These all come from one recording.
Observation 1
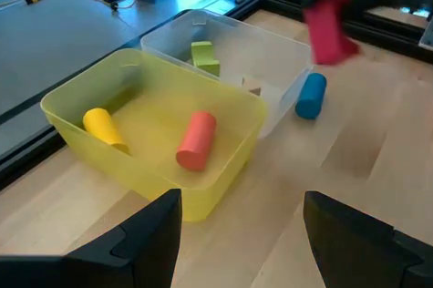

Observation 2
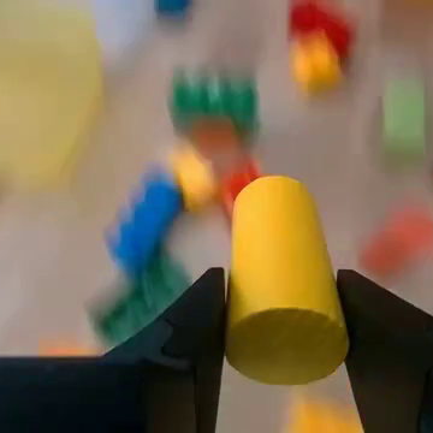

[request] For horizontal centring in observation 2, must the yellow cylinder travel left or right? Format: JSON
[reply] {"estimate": "left"}
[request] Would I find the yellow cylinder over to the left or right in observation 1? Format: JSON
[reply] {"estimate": "left"}
